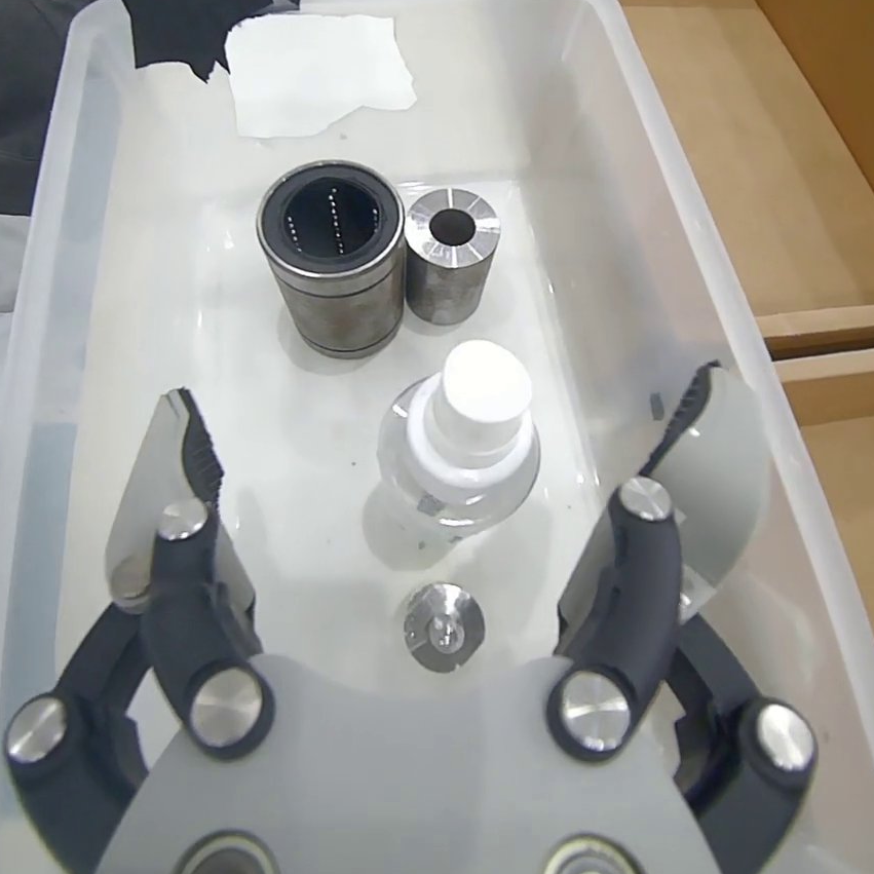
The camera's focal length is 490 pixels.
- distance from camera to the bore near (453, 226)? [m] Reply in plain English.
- Around 0.20 m.
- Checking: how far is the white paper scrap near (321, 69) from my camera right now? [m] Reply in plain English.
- About 0.20 m from the camera.
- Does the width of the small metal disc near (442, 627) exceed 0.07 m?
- No
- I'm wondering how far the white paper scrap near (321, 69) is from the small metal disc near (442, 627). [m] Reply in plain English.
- The distance is about 0.22 m.
